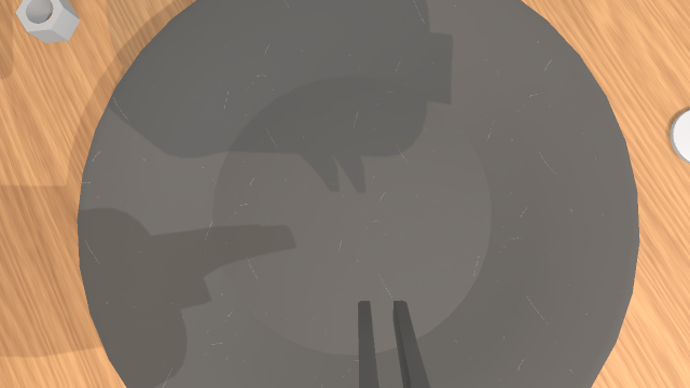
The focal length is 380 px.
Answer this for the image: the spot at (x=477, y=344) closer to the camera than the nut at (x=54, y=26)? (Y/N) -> Y
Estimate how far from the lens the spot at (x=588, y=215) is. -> around 0.14 meters
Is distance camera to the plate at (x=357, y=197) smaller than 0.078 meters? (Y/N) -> N
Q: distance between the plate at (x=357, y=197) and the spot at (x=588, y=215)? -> around 0.09 meters
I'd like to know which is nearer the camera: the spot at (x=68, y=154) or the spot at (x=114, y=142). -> the spot at (x=114, y=142)
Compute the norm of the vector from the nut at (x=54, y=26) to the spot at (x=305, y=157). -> around 0.13 meters
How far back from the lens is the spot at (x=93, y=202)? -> around 0.14 meters
